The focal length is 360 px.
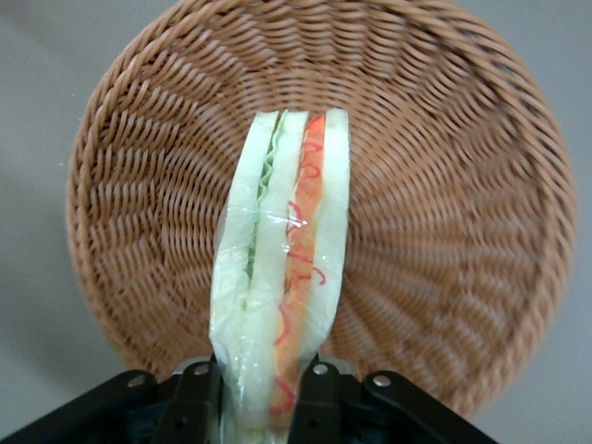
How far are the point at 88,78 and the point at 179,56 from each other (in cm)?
9.8

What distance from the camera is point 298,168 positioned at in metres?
0.16

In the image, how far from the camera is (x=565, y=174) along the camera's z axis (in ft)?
0.59

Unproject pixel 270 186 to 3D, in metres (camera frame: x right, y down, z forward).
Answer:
(-0.012, -0.017, 0.152)

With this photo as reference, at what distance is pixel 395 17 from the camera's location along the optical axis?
7.13 inches

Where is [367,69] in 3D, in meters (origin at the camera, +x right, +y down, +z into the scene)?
(0.043, -0.097, 0.221)

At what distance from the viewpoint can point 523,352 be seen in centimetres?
20.3

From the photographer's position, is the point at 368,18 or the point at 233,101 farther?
the point at 233,101

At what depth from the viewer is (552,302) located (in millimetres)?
195

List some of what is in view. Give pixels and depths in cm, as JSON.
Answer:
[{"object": "basket", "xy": [434, 213], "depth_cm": 23.5}, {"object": "sandwich", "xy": [282, 268], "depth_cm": 13.9}]

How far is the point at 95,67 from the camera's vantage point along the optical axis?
0.835 ft

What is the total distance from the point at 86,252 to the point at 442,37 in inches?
9.43

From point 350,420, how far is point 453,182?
0.17m

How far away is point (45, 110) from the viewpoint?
0.871ft

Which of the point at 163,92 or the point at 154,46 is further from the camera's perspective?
the point at 163,92

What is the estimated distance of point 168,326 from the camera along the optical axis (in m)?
0.26

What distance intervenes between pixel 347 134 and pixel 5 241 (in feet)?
0.98

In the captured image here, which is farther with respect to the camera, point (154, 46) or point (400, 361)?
point (400, 361)
